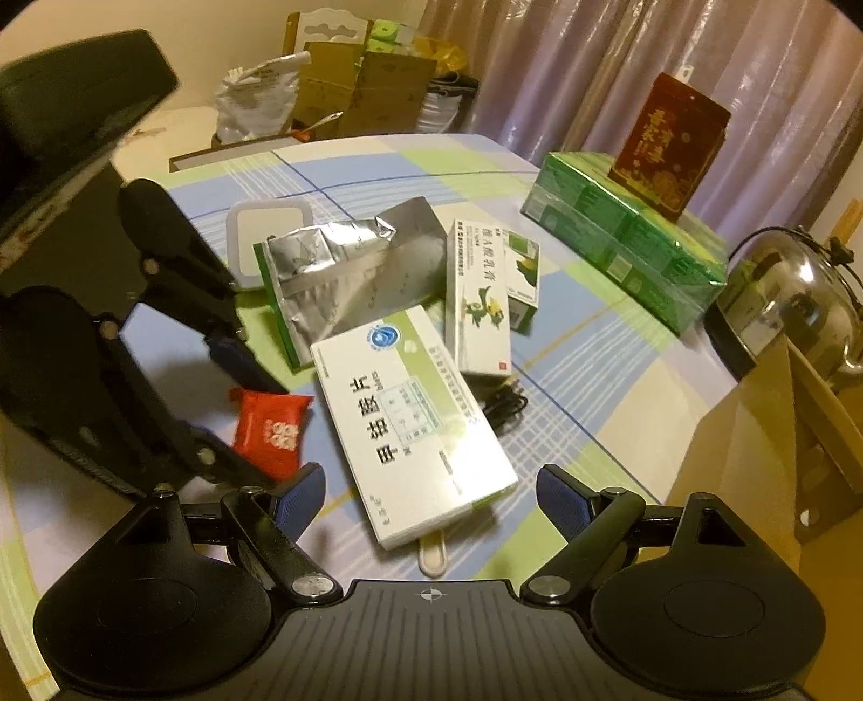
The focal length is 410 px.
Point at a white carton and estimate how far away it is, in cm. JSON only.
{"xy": [424, 453], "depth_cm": 18.4}
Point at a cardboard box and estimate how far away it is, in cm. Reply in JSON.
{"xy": [378, 98], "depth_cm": 99.5}
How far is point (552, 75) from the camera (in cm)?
109.5
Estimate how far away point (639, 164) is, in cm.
39.3
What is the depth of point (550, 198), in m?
0.440
